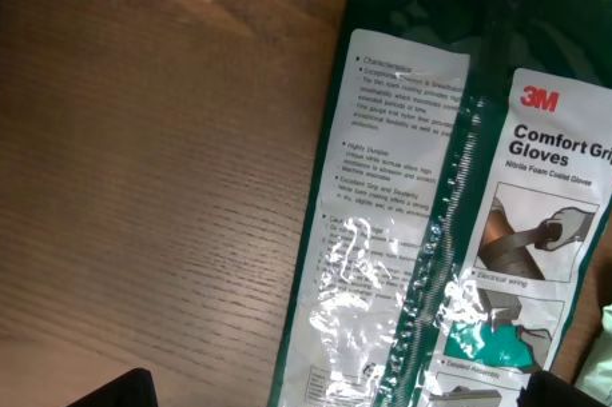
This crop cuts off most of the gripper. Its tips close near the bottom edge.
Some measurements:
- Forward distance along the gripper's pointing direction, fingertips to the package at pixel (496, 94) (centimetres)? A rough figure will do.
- Roughly 12 cm ahead of the tips.
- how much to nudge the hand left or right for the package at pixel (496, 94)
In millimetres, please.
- Roughly 67 mm right.
